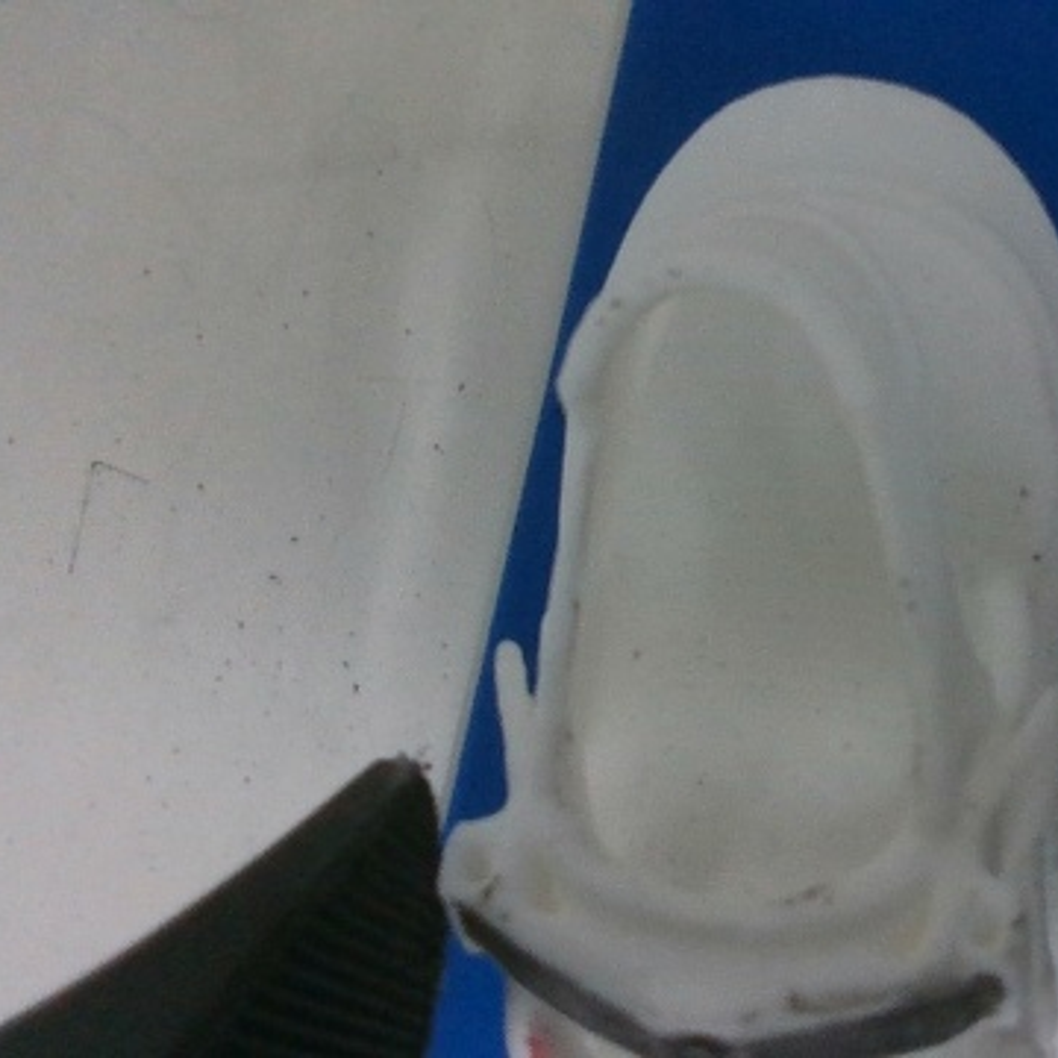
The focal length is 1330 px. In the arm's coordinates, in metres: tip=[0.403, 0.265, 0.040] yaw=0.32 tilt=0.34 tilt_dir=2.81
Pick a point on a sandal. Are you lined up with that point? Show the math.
Sandal: pixel (800, 589)
Where the gripper would land: (828, 828)
Offset right in the image ≈ -0.004 m
Offset up in the image ≈ 0.023 m
Image right, in the arm's axes = (cos(yaw), sin(yaw)) = (cos(0.32), sin(0.32)) = (0.949, 0.315)
Image up, in the arm's axes = (-sin(yaw), cos(yaw)) = (-0.315, 0.949)
Move = offset right × image right + offset up × image up = -0.004 × (0.949, 0.315) + 0.023 × (-0.315, 0.949) = (-0.011, 0.021) m
Target = tip + move = (0.403, 0.265) + (-0.011, 0.021) = (0.392, 0.286) m
Length of the move = √((-0.011)² + 0.021²) = 0.024 m
Lined up (within 0.02 m)? 0.024 ≥ 0.02, so no
